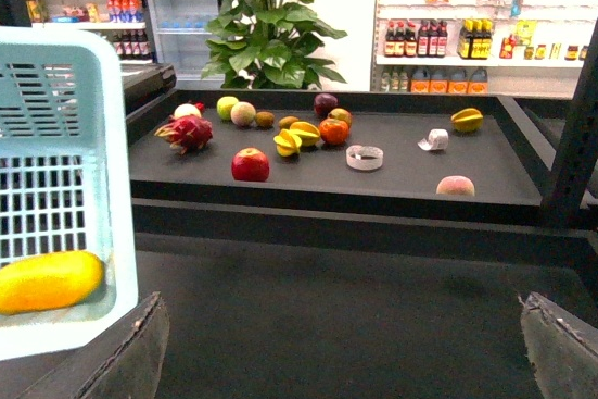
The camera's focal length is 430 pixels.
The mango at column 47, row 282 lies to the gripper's left.
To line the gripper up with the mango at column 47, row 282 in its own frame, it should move 27.1cm to the left and 22.0cm down.
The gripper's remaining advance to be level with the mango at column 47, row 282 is 26.8cm.
